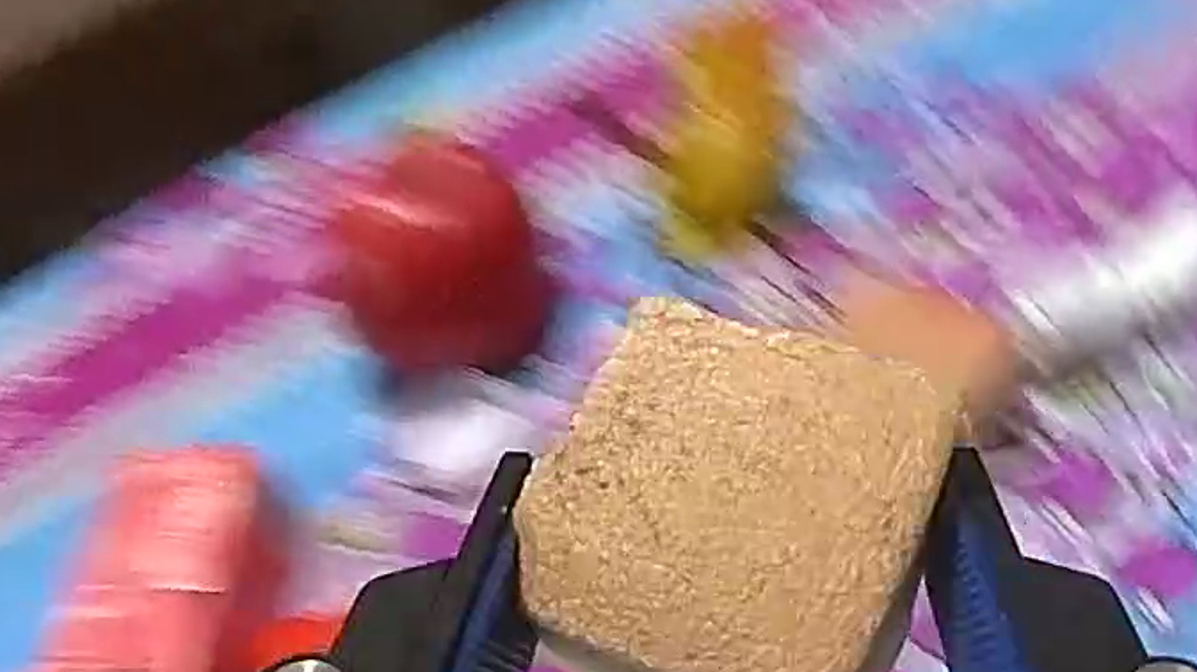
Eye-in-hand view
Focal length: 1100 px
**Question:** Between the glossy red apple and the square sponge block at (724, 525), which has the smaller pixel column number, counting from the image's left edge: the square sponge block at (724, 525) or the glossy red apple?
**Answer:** the glossy red apple

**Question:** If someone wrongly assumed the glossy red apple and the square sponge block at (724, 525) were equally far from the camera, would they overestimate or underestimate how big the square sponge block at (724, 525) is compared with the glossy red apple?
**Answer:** overestimate

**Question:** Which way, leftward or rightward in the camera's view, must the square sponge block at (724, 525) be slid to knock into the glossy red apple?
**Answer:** leftward

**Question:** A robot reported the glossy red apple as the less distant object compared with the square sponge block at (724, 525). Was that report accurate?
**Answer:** no

